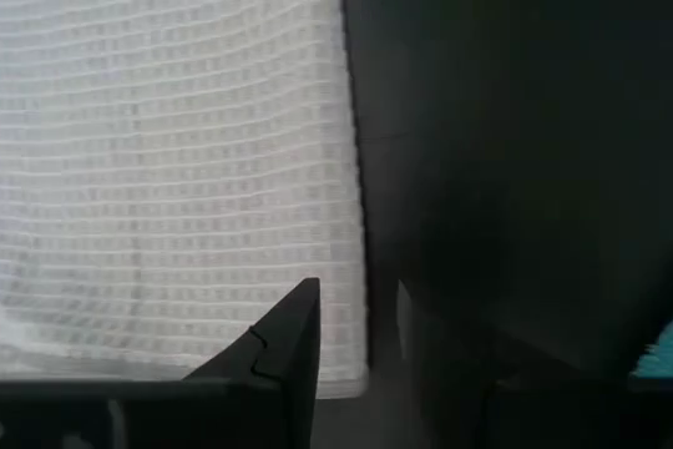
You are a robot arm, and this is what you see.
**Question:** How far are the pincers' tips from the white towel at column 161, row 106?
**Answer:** Roughly 0.135 metres.

